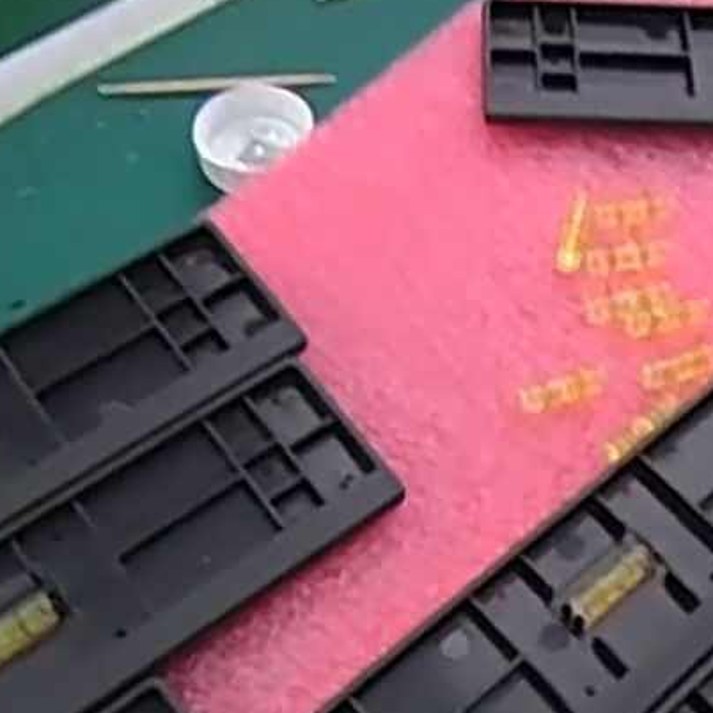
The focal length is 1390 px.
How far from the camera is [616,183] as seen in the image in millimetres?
346

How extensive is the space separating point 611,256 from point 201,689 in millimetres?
136

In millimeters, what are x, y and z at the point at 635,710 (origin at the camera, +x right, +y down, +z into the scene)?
(55, 69, 274)

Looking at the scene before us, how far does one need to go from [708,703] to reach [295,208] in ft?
0.494

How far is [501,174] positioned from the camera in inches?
13.73

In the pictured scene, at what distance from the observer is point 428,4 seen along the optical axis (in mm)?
413

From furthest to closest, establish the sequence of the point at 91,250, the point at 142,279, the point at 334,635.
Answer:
the point at 91,250
the point at 142,279
the point at 334,635

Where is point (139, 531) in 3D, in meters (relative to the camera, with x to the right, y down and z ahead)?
(-0.044, 0.035, 0.296)

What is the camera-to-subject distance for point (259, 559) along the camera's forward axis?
0.292m

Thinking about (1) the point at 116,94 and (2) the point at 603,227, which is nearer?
(2) the point at 603,227

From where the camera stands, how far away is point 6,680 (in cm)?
28.1

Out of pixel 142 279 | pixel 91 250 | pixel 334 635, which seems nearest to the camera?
pixel 334 635

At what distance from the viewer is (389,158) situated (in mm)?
351

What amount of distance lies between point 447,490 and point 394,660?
0.040m

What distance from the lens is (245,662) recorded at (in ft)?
0.935

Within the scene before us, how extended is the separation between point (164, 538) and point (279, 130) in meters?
0.129

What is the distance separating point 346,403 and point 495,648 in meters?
0.066

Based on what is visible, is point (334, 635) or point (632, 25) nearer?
point (334, 635)

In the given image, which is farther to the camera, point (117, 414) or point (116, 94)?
point (116, 94)

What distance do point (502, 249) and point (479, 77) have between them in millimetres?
54

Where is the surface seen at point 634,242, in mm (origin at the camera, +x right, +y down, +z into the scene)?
(67, -28, 331)

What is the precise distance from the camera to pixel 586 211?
0.337 meters

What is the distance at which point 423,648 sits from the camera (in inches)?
11.09
